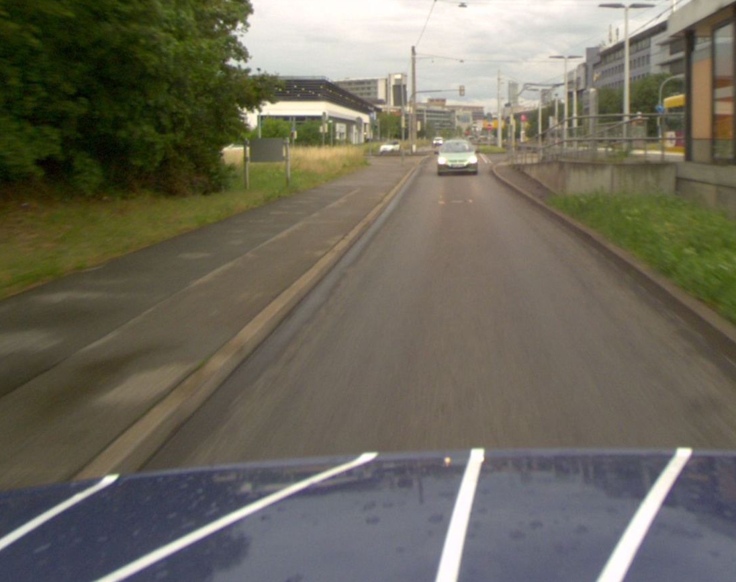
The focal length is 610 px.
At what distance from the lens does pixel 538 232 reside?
10.2m

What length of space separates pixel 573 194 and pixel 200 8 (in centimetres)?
895

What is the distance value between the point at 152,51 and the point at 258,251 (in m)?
3.48

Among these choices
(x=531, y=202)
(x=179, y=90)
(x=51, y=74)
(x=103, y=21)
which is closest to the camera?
(x=103, y=21)

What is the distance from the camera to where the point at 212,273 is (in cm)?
766

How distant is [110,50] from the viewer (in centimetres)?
869

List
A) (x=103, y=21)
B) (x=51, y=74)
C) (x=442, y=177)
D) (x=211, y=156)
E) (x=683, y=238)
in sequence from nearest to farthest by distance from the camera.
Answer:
(x=683, y=238) → (x=103, y=21) → (x=51, y=74) → (x=211, y=156) → (x=442, y=177)

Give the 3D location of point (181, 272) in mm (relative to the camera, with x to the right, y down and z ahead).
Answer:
(-2067, -287, 7743)

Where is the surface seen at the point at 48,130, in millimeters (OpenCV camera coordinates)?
(-4542, -2397, 9577)

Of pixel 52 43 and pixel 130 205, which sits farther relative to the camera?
pixel 130 205

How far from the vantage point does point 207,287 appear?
22.8 feet

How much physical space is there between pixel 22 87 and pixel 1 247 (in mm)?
2035

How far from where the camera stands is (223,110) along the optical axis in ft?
48.6

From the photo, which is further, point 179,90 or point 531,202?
point 531,202

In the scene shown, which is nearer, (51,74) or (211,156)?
(51,74)

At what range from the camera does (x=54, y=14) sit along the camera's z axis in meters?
7.67

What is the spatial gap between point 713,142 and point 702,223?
71.2 inches

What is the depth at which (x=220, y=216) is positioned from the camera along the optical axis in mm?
11868

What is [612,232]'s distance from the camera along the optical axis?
8081mm

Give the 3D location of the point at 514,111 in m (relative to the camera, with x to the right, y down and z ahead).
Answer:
(8.32, -9.98, 32.63)

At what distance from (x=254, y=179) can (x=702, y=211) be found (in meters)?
14.5

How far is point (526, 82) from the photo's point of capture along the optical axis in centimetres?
6181

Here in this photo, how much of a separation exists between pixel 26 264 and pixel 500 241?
622 centimetres
